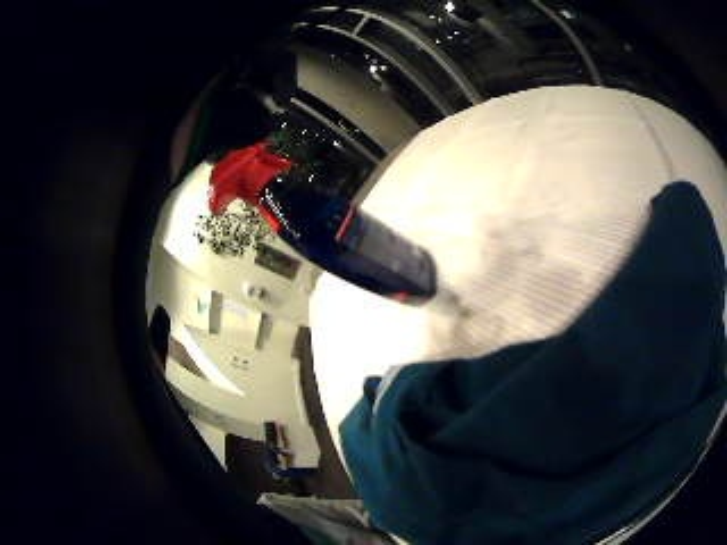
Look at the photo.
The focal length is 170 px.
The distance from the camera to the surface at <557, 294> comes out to 10 centimetres.
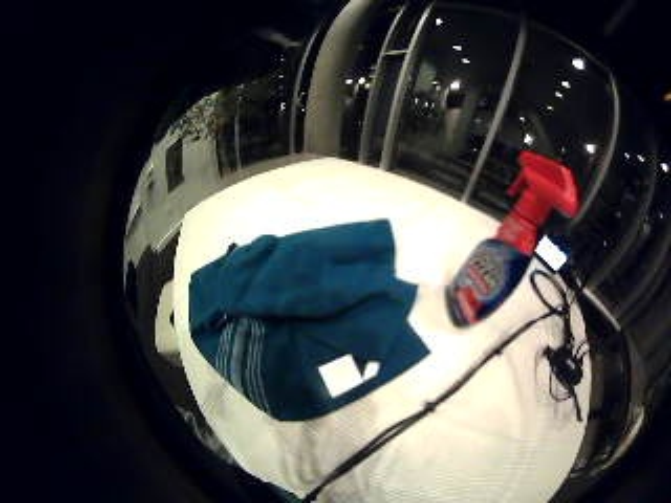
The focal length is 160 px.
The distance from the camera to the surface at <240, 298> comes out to 18 centimetres.
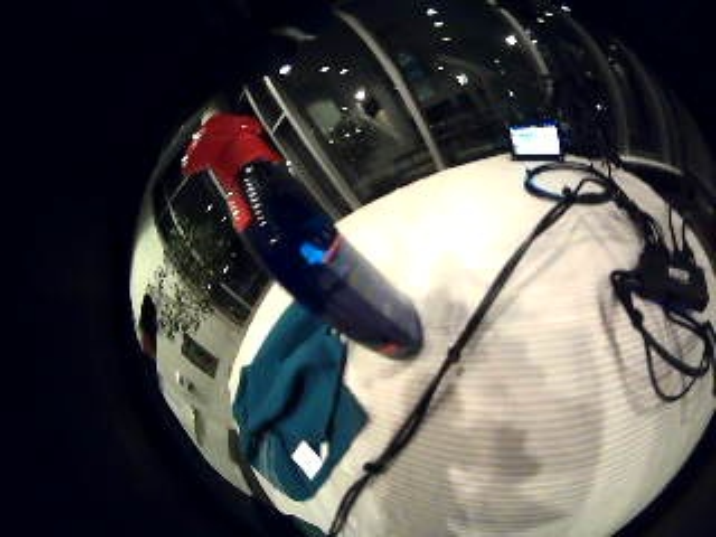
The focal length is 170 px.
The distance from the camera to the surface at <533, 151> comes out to 25 centimetres.
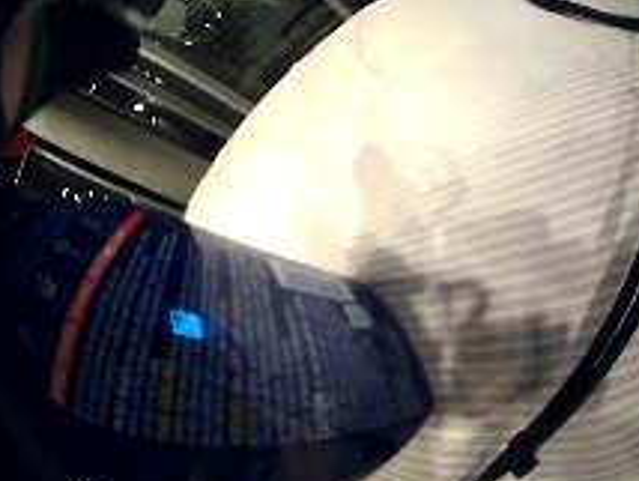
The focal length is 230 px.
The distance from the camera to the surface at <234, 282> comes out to 8 centimetres.
